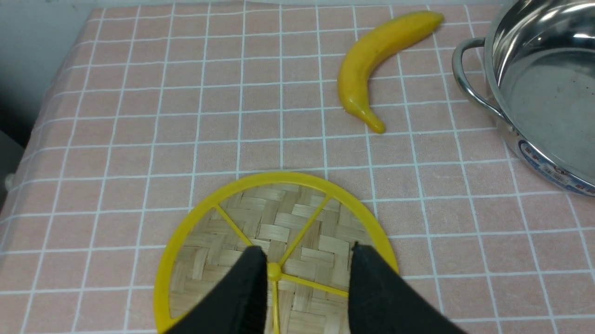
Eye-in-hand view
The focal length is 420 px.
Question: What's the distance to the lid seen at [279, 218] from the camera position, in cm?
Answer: Around 39.0cm.

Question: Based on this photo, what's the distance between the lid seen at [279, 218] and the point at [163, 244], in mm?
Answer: approx 118mm

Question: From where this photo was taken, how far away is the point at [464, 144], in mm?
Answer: Close to 446mm.

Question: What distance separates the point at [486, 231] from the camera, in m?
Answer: It's roughly 0.402m from the lens.

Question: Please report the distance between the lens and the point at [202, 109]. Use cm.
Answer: It's about 48.0cm away.

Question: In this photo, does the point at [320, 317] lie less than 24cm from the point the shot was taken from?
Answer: nope

